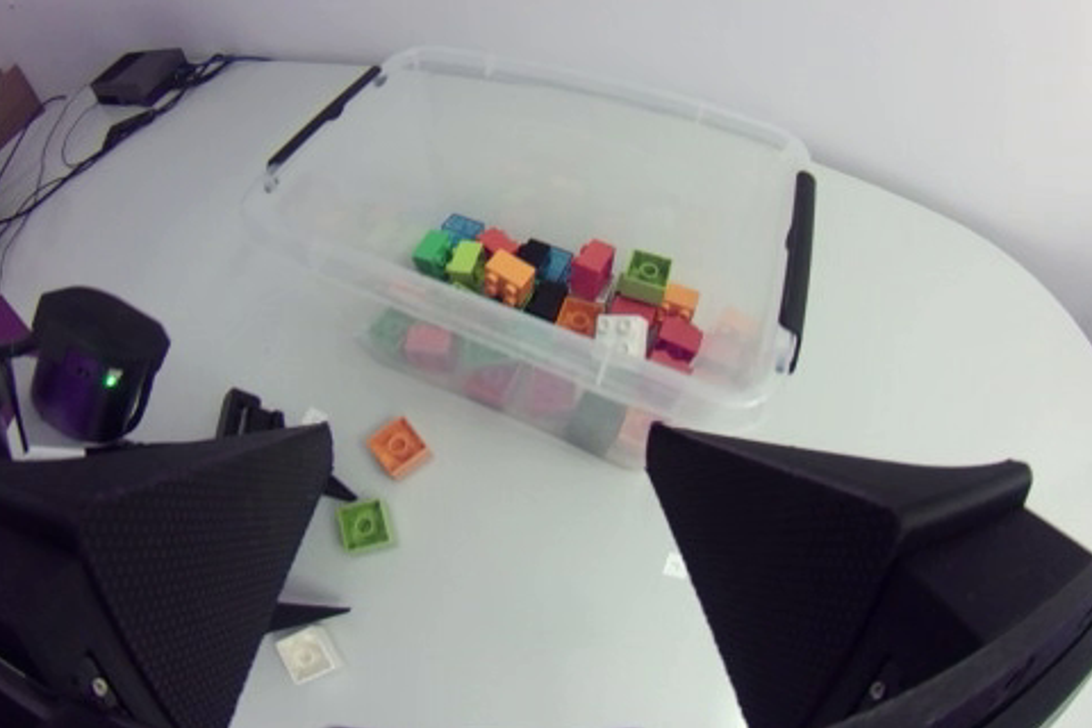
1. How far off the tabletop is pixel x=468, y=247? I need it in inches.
It's 1.4 inches up.
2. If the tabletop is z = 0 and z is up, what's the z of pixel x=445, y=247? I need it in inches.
It's 1.3 inches up.
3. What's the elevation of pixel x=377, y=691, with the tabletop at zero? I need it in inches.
It's 0.0 inches up.
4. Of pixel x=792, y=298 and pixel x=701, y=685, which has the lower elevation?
It's pixel x=701, y=685.
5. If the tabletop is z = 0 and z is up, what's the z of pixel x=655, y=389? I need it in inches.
It's 6.8 inches up.
